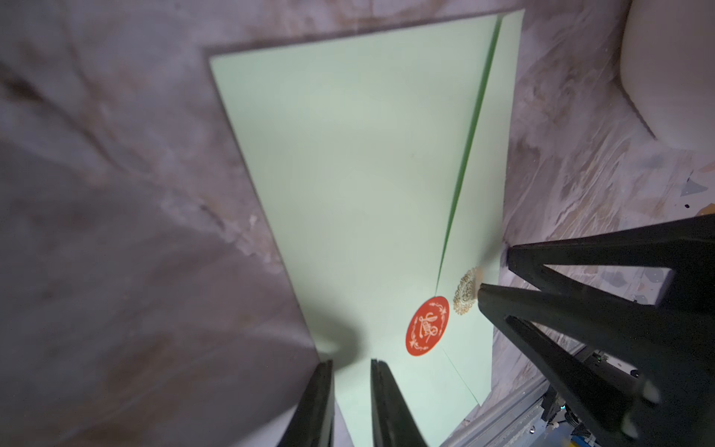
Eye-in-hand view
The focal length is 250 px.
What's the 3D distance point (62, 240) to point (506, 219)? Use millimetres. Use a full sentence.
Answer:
The Euclidean distance from point (62, 240) to point (506, 219) measures 163 millimetres.
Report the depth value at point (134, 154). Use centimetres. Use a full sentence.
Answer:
In this image, the depth of point (134, 154) is roughly 5.0 centimetres.
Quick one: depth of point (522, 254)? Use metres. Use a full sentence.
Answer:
Looking through the camera, point (522, 254) is about 0.136 metres away.
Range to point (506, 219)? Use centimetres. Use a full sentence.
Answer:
The distance from the camera to point (506, 219) is 13.4 centimetres.
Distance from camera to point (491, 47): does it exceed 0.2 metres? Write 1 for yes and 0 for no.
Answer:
0
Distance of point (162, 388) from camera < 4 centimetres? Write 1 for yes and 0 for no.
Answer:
0
